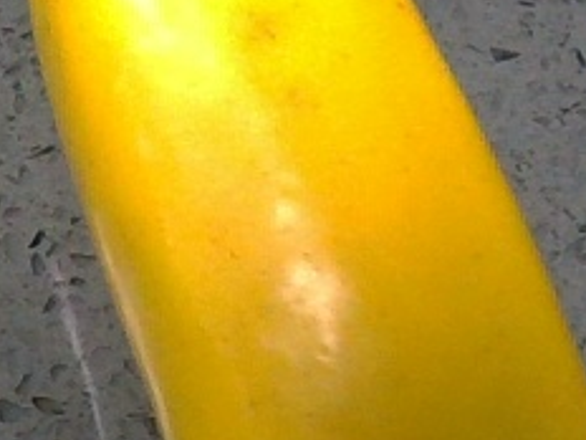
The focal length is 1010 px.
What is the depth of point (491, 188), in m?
0.082
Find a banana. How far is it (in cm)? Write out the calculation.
Position in the image: (301, 206)
Endpoints: (146, 383), (553, 291)
Size in pixels = √((553 - 146)² + (383 - 291)²) = 417 px
True size ≈ 3.4 cm
Depth = focal length · true size / size in pixels = 1010 · 3.4 / 417 = 8.2 cm
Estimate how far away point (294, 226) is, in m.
0.076
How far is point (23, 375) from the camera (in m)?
0.113
